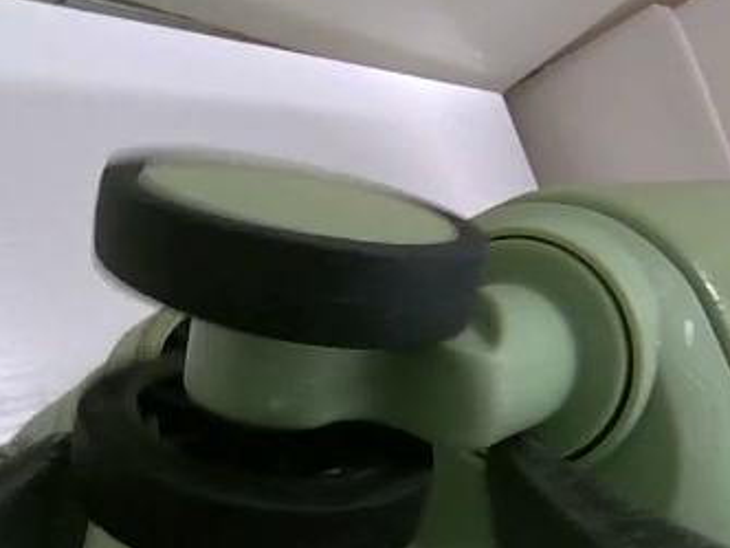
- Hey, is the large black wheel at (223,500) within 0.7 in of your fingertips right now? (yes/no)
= No
